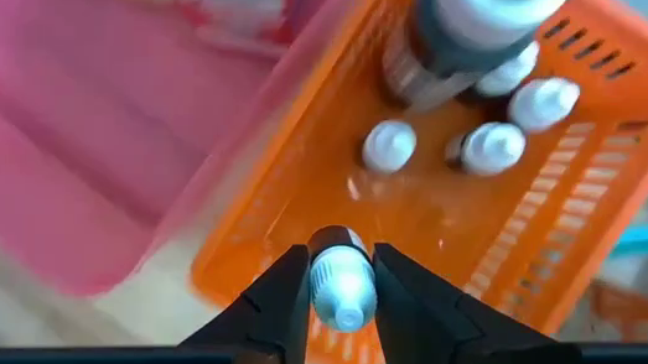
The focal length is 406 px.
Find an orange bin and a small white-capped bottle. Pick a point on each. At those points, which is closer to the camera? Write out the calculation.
Orange bin: at (510, 224), depth ≈ 17.8 cm
Small white-capped bottle: at (341, 284), depth ≈ 9.0 cm
Depths: 9.0 < 17.8
Answer: small white-capped bottle
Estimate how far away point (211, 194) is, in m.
0.189
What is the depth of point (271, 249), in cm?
18.7
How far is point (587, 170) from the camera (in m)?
0.154
